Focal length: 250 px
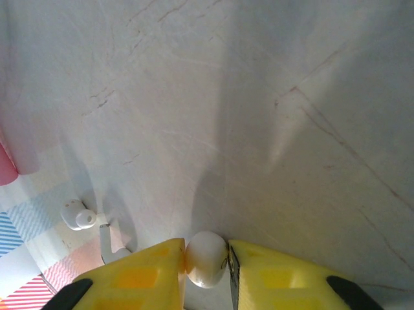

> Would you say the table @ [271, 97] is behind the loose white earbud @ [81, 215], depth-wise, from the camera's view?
Nope
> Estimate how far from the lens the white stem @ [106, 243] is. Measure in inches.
Around 6.2in
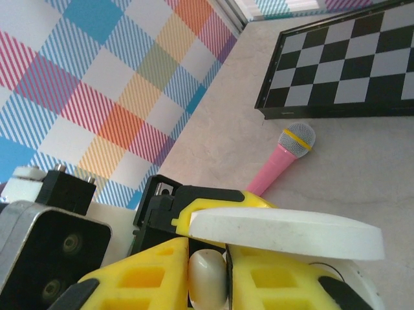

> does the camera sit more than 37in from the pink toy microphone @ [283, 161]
Nope
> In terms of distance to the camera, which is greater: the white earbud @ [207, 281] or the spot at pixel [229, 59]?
The spot at pixel [229, 59]
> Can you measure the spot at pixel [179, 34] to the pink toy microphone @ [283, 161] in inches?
Around 17.3in
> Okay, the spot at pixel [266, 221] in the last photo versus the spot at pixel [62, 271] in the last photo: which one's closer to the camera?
The spot at pixel [266, 221] in the last photo
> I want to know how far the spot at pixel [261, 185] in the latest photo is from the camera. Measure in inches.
Around 16.3in
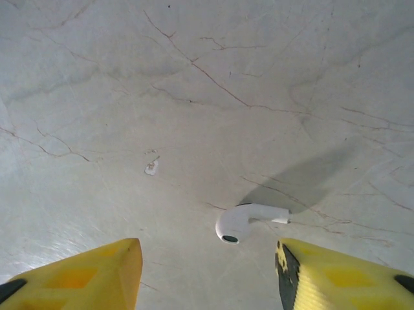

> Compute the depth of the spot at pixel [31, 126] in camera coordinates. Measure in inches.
Around 5.5in
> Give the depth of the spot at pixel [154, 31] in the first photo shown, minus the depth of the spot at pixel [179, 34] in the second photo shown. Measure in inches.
-22.3in
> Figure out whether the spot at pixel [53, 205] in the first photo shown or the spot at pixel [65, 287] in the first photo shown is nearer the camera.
The spot at pixel [65, 287] in the first photo shown
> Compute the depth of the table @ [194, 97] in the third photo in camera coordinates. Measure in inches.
Around 4.4in
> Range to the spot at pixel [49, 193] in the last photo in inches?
Around 5.8in
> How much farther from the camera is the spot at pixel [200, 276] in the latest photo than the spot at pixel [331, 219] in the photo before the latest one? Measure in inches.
2.7in
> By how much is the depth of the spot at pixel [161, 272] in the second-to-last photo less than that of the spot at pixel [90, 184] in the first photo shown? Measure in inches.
3.3in
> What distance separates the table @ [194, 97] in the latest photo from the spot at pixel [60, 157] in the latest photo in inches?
Around 3.3in
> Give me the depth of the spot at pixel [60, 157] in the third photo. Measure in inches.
Around 5.5in
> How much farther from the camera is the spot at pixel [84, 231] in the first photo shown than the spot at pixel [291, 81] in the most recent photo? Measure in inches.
4.1in
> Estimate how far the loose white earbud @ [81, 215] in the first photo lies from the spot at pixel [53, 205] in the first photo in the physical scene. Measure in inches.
Around 3.5in
